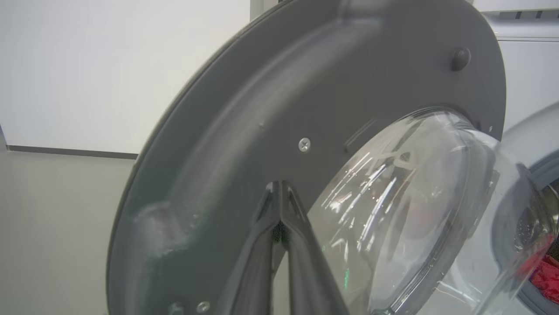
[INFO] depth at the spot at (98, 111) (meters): 0.432
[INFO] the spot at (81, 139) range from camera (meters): 0.440
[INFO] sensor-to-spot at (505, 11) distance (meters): 0.247
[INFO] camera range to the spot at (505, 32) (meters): 0.261
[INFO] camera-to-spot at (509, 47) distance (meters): 0.265
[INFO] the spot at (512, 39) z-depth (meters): 0.260
